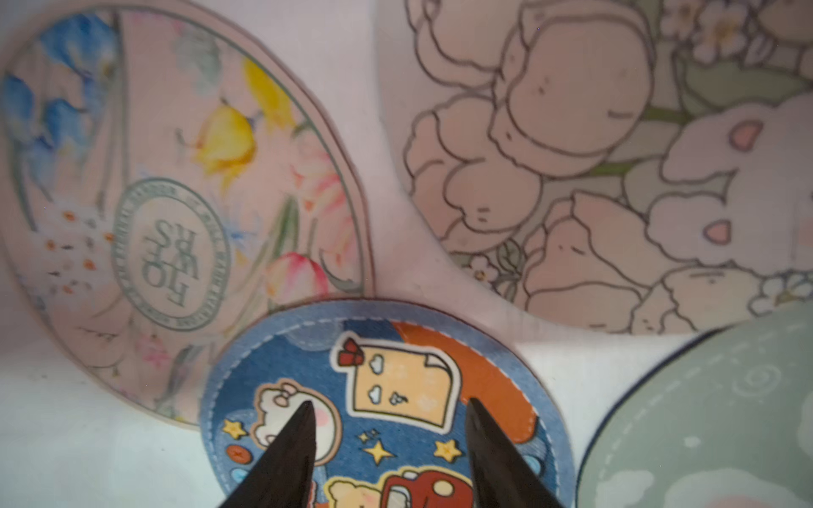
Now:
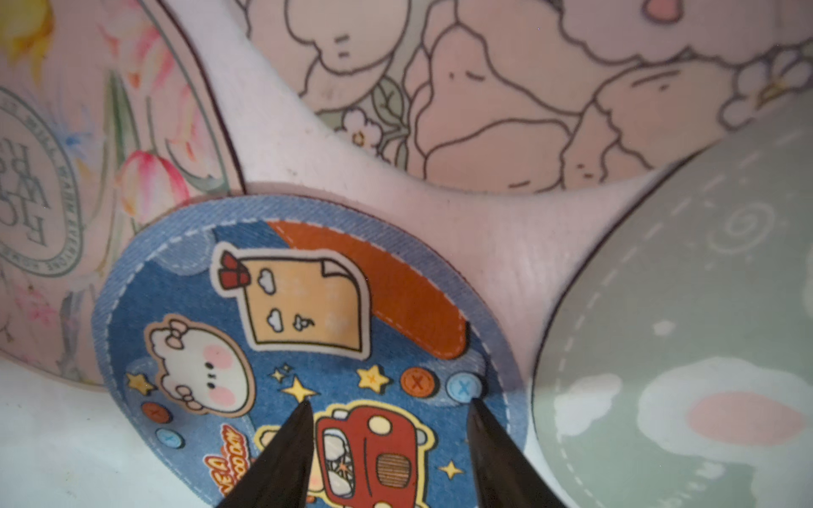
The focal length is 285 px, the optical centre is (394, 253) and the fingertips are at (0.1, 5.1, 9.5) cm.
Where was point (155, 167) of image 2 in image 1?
[304, 266]
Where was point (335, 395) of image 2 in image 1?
[410, 459]
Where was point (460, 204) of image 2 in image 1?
[548, 331]
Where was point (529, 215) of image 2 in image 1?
[599, 346]
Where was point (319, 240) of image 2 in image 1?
[429, 340]
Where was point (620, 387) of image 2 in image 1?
[652, 482]
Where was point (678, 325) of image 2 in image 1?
[703, 441]
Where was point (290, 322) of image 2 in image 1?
[387, 397]
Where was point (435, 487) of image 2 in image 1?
out of view
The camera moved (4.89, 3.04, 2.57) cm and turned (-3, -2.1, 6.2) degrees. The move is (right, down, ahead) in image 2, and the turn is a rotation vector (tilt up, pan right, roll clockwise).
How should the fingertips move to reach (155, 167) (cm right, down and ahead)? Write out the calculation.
In image 1: (304, 266)
Lens distortion: small
With the camera's turn undone = (304, 266) rotated by (3, 2.1, -6.2) degrees = (317, 260)
Shift in x = 317 - 155 = 162 px
Pixels from centre = 317 - 394 = -77 px
Depth = (focal length · move right - pixels from centre · move ahead) / shift = (285 · 4.89 - (-77) · 2.57) / 162 = (1393.65 - (-197.89)) / 162 = 1591.54 / 162 = 9.8 cm
Right of the camera ≈ -8.2 cm
Down from the camera ≈ -2.8 cm
Offset = (right, down, depth) - fingertips = (-8.2, -2.8, 9.8) - (0.1, 5.1, 9.5) = (-8.3, -7.9, 0.3) cm
Between the fingers? no
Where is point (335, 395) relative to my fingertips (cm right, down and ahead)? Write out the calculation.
In image 1: (410, 459)
Lens distortion: small
With the camera's turn undone = (410, 459) rotated by (3, 2.1, -6.2) degrees = (440, 435)
Shift in x = 440 - 335 = 105 px
Pixels from centre = 440 - 394 = 46 px
Depth = (focal length · move right - pixels from centre · move ahead) / shift = (285 · 4.89 - 46 · 2.57) / 105 = (1393.65 - 118.22) / 105 = 1275.43 / 105 = 12.1 cm
Right of the camera ≈ -2.5 cm
Down from the camera ≈ 5.6 cm
Offset = (right, down, depth) - fingertips = (-2.5, 5.6, 12.1) - (0.1, 5.1, 9.5) = (-2.6, 0.5, 2.6) cm
Between the fingers? no
